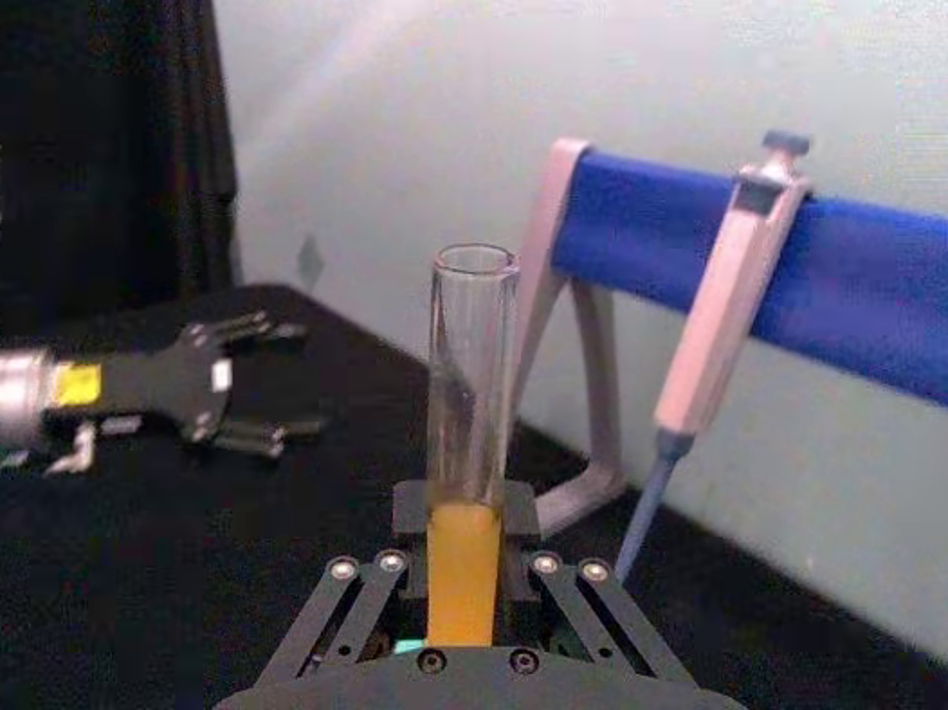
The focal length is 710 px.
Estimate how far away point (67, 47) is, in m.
0.893
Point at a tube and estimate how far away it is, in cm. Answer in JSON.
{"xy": [476, 276], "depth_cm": 12.3}
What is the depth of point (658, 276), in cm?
35.6
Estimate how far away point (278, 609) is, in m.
0.422
